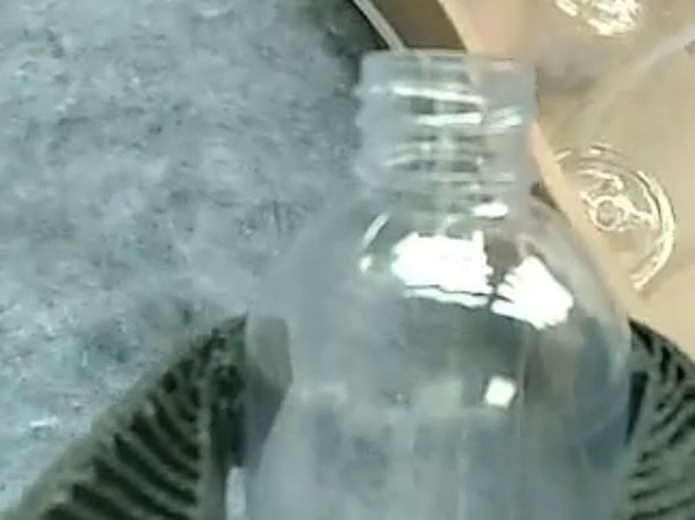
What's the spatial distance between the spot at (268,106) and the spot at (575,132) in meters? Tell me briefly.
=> ~0.076 m
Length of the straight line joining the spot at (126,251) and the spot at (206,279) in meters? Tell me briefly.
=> Somewhere around 0.018 m.
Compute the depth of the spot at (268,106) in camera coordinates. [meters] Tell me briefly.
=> About 0.229 m.
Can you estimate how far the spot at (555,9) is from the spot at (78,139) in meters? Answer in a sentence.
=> It's about 0.125 m.
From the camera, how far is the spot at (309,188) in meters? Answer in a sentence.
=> Its depth is about 0.222 m.
